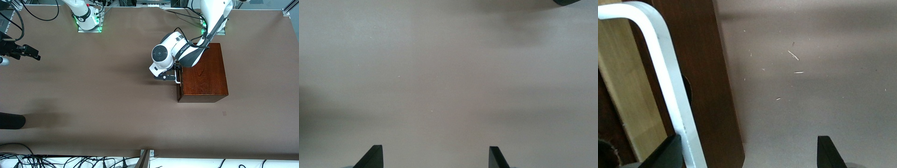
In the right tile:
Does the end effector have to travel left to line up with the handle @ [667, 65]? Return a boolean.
True
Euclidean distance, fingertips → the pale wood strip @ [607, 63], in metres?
0.103 metres
